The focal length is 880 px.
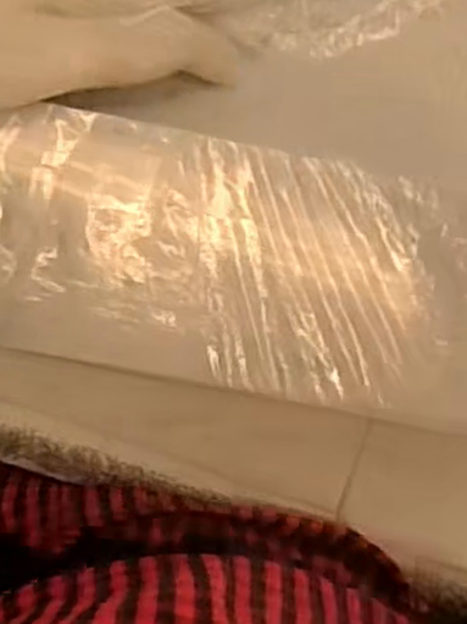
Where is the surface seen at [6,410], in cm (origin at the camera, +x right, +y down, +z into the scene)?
(-10.5, 4.6, 40.4)

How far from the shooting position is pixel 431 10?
409mm

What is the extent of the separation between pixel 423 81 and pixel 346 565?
0.729 feet

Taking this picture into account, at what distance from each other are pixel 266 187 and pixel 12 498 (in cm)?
18.1

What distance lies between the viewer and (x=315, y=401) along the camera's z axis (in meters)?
0.366

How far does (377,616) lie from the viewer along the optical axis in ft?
1.012

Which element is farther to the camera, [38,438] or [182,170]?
[38,438]

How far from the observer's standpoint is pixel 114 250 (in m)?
0.360

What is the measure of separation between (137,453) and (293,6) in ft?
0.702

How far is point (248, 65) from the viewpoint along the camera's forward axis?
1.321 ft

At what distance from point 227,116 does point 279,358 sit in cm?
11.5

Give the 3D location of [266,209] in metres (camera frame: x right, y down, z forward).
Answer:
(0.013, -0.041, 0.362)

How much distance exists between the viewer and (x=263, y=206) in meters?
0.362

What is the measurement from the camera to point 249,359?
363mm

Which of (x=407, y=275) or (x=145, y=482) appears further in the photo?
(x=145, y=482)

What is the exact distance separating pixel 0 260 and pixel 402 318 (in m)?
0.166

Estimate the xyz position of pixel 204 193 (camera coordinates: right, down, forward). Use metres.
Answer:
(-0.012, -0.047, 0.360)

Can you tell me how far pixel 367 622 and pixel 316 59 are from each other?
24.5cm

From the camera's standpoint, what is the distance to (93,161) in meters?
0.360

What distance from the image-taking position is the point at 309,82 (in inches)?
16.03

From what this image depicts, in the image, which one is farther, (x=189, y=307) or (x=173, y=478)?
(x=173, y=478)
